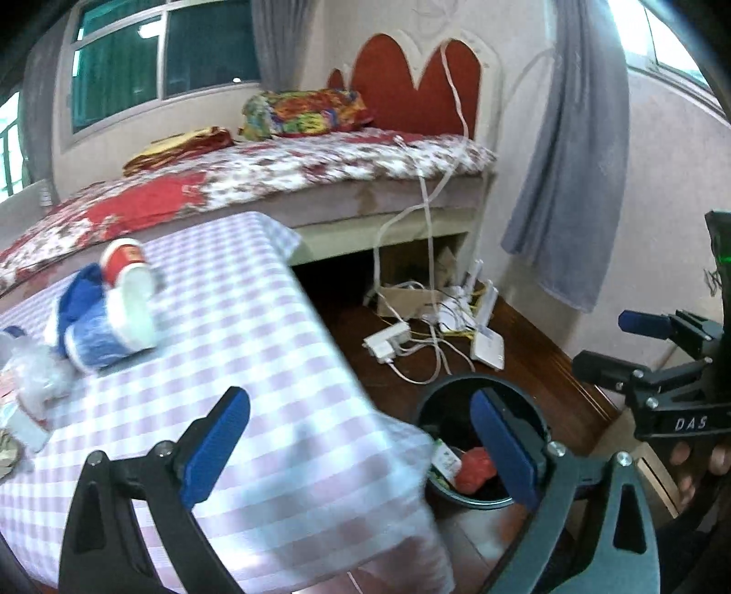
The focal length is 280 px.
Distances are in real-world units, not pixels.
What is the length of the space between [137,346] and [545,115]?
2.646ft

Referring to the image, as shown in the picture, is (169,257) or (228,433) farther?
(169,257)

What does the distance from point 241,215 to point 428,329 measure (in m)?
0.640

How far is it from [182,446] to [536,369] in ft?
3.028

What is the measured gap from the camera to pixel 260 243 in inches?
14.46

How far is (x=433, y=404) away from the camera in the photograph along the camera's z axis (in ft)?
1.470

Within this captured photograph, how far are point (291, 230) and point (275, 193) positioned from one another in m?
0.091

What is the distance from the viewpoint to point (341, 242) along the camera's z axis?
68.5 centimetres

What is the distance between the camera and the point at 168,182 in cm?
44.8

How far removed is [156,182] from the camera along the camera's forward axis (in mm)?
457

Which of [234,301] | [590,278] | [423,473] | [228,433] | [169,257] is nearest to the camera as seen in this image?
[228,433]

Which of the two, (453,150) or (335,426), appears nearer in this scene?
(335,426)

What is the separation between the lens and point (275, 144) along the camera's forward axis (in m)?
0.864

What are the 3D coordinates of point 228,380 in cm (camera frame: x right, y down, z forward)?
(-9.8, 5.2, 19.4)

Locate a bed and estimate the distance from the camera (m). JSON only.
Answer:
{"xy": [297, 169], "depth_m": 0.516}

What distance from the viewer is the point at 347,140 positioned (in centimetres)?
86.7

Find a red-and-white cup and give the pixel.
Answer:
(130, 283)

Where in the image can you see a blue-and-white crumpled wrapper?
(92,338)

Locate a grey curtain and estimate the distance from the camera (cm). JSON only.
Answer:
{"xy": [571, 160], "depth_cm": 39.2}

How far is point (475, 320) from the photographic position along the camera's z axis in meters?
0.867

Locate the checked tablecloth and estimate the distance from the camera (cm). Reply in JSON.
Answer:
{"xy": [256, 366], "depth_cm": 20.6}

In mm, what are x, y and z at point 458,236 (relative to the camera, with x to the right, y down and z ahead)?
(363, -272, 935)
